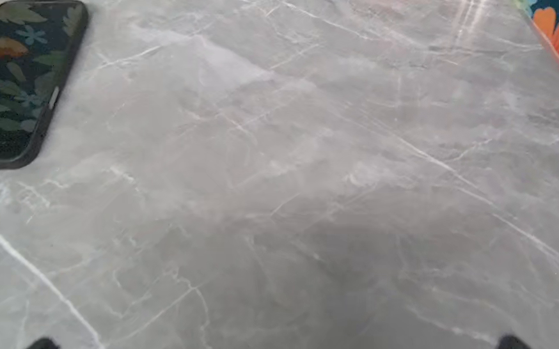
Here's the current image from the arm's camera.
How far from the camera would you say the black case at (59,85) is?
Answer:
~29.0 cm.
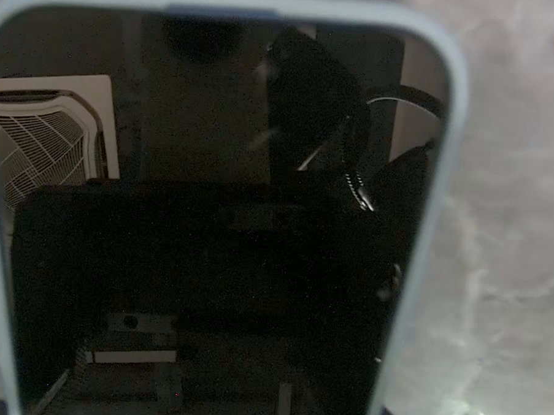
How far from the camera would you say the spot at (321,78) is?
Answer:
~7.3 cm.
